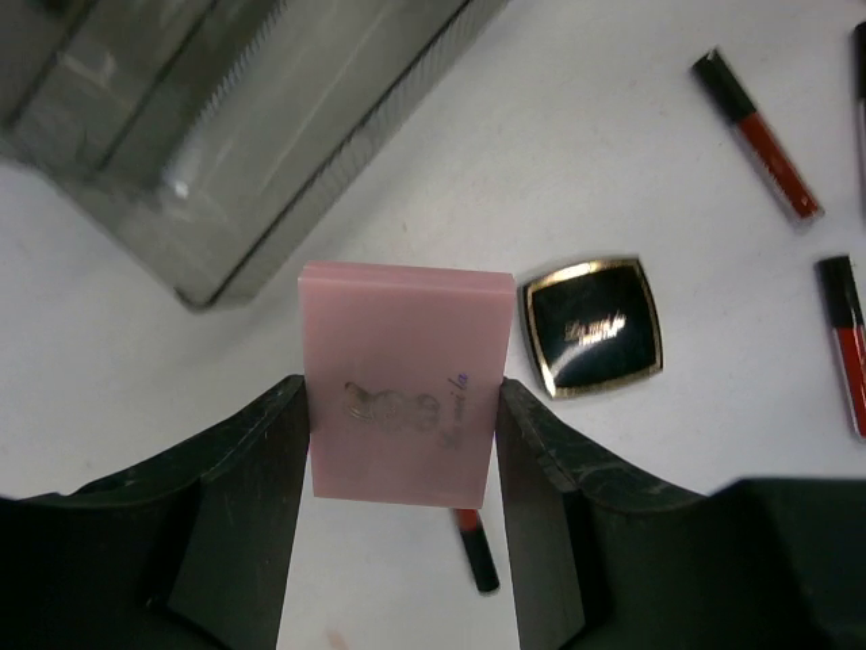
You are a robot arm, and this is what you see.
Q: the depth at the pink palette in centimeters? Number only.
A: 13.8
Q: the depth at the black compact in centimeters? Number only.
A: 27.0
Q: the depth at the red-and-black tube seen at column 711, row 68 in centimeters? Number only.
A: 27.1
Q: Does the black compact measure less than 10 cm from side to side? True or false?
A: True.
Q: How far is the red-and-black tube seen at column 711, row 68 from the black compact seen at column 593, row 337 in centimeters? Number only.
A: 15.2
